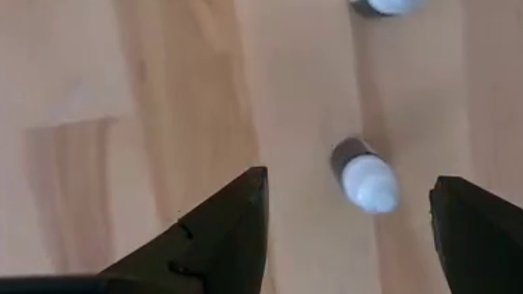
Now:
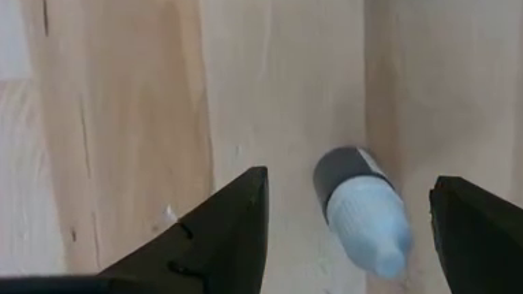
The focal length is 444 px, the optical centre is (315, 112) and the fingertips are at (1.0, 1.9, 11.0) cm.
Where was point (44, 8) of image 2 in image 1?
[141, 67]
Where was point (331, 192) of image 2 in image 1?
[342, 169]
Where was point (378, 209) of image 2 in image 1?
[375, 175]
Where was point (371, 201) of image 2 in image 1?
[369, 171]
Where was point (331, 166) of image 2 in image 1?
[340, 152]
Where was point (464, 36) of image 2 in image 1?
[424, 53]
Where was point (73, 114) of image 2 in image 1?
[163, 134]
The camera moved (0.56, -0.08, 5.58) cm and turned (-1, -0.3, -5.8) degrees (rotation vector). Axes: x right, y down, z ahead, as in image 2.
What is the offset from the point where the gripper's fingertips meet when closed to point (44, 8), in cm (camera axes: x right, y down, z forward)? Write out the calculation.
Match in image 1: (141, 67)
Lens distortion: small
Corrected for the turn = (141, 67) rotated by (1, 0.3, 5.8) degrees = (149, 42)
Shift in x = 149 − 44 = 105 px
Pixels from centre = 149 − 315 = -166 px
Depth = (focal length × move right − pixels from centre × move ahead) ÷ shift = (444 × 0.56 − (-166) × 5.58) ÷ 105 = (248.64 − (-926.28)) ÷ 105 = 1174.92 ÷ 105 = 11.2 cm
Right of the camera = (x − centre x) × depth ÷ focal length = (44 − 315) × 11.2 ÷ 444 = -6.8 cm
Down from the camera = (y − centre y) × depth ÷ focal length = (8 − 112) × 11.2 ÷ 444 = -2.6 cm
Offset = (right, down, depth) − fingertips = (-6.8, -2.6, 11.2) − (1.0, 1.9, 11.0) = (-7.8, -4.5, 0.2) cm
Between the fingers? no
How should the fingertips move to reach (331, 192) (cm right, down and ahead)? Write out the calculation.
Match in image 1: (342, 169)
Lens distortion: small
Corrected for the turn = (342, 169) rotated by (1, 0.3, 5.8) degrees = (339, 164)
Shift in y = 164 − 192 = -28 px
Pixels from centre = 164 − 112 = 52 px
Depth = (focal length × move down − pixels from centre × move ahead) ÷ shift = (444 × (-0.08) − 52 × 5.58) ÷ (-28) = (-35.52 − 290.16) ÷ (-28) = -325.68 ÷ (-28) = 11.6 cm
Right of the camera = (x − centre x) × depth ÷ focal length = (331 − 315) × 11.6 ÷ 444 = 0.4 cm
Down from the camera = (y − centre y) × depth ÷ focal length = (192 − 112) × 11.6 ÷ 444 = 2.1 cm
Offset = (right, down, depth) − fingertips = (0.4, 2.1, 11.6) − (1.0, 1.9, 11.0) = (-0.6, 0.2, 0.6) cm
Between the fingers? maybe
